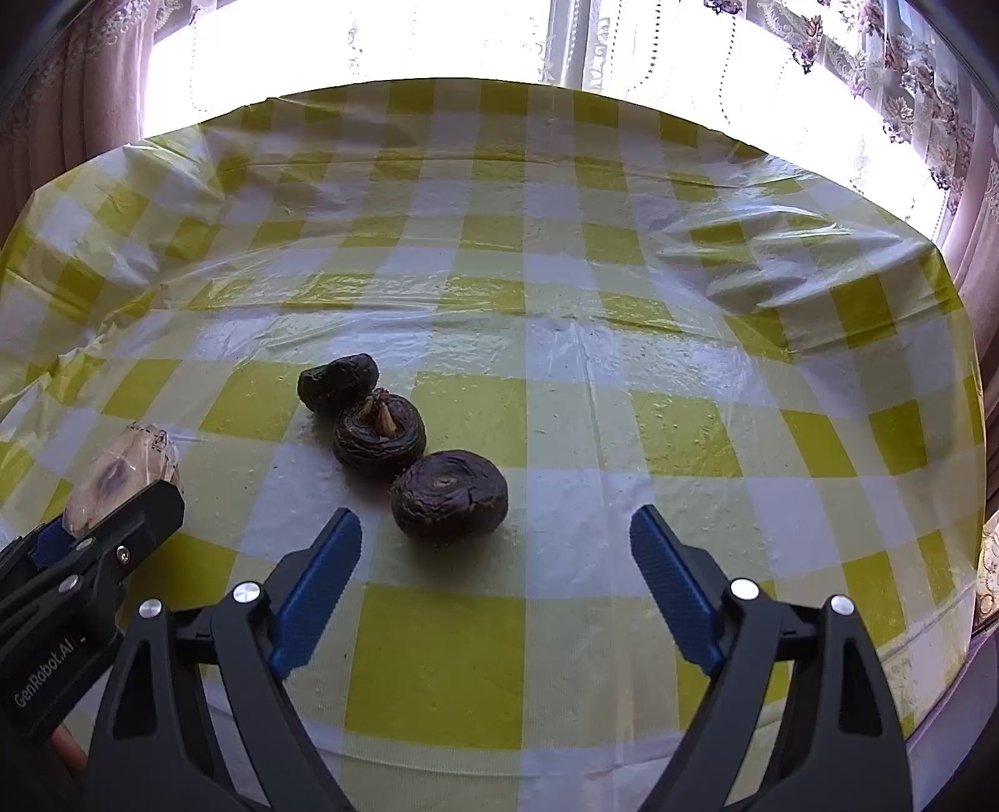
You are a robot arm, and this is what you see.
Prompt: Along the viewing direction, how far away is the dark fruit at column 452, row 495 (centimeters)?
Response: The camera is separated from the dark fruit at column 452, row 495 by 12.0 cm.

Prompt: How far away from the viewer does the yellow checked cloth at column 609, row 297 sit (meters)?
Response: The camera sees the yellow checked cloth at column 609, row 297 at a depth of 0.272 m.

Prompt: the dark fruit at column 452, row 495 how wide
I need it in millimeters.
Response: The width of the dark fruit at column 452, row 495 is 40 mm.

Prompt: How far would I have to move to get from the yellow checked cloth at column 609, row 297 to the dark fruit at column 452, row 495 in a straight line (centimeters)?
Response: The estimated distance from the dark fruit at column 452, row 495 to the yellow checked cloth at column 609, row 297 is 21.3 cm.

